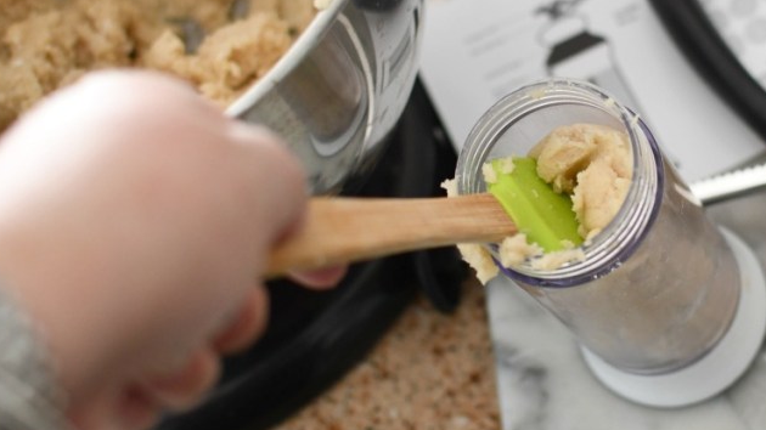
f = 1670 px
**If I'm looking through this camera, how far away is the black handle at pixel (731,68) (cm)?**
roughly 70.1 cm

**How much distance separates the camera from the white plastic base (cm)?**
roughly 66.5 cm

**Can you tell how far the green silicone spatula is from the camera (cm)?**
roughly 51.7 cm

